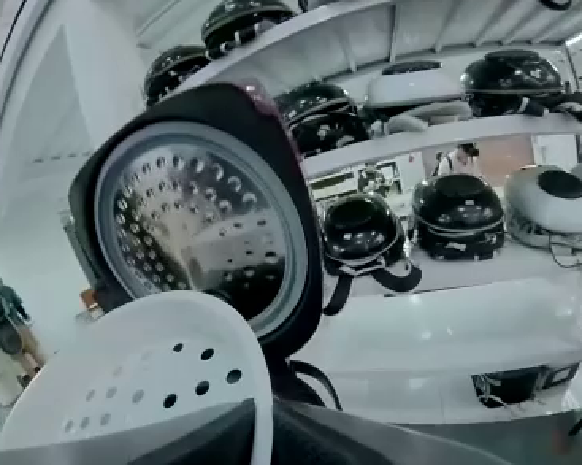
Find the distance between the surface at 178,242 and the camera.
21.9cm
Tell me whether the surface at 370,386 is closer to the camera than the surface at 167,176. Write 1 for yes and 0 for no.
0
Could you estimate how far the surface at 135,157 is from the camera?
19.2cm
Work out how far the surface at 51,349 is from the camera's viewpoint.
236.1cm
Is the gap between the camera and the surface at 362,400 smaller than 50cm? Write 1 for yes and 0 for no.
0
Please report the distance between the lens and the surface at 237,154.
17.5cm
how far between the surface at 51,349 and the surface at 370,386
447.0cm
